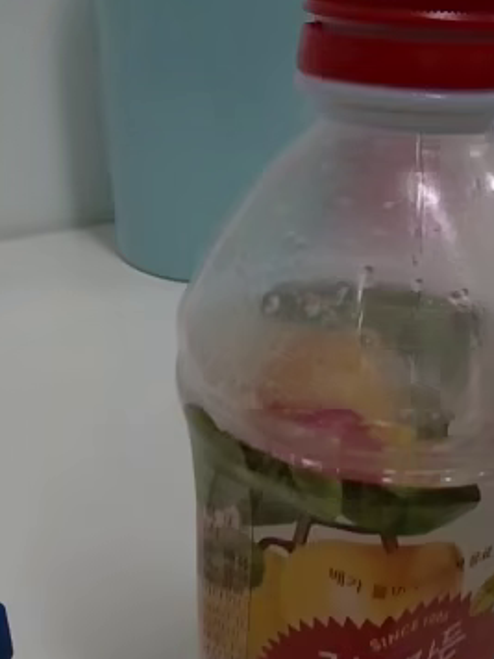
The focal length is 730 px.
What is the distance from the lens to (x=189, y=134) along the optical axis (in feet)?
1.519

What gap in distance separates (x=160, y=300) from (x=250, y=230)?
0.380 meters

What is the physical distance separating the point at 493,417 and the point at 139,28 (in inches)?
15.97

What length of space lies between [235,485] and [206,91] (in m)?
0.377

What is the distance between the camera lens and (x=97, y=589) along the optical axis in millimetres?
258

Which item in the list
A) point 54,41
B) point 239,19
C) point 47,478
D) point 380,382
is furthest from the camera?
point 54,41

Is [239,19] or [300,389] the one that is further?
[239,19]

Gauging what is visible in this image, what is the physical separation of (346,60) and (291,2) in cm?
37.8

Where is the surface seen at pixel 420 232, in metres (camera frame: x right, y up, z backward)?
(0.023, 0.013, -0.097)

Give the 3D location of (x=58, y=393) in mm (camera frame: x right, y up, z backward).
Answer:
(-97, -34, -380)

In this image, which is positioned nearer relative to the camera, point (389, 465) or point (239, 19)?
point (389, 465)

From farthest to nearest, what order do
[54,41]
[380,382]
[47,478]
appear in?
[54,41], [47,478], [380,382]

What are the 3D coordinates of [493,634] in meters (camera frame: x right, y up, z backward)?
(0.046, -0.057, -0.129)

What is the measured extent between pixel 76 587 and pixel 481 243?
0.702 ft

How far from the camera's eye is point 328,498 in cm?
10.1

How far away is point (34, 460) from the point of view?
0.328 m

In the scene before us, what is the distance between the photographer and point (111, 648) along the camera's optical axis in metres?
0.235

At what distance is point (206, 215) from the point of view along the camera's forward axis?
485 millimetres

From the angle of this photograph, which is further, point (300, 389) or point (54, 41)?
point (54, 41)

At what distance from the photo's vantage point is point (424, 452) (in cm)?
9.7

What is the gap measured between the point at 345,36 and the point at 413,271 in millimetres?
30

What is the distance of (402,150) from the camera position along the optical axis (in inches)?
3.81

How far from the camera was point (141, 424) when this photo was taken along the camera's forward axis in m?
0.354
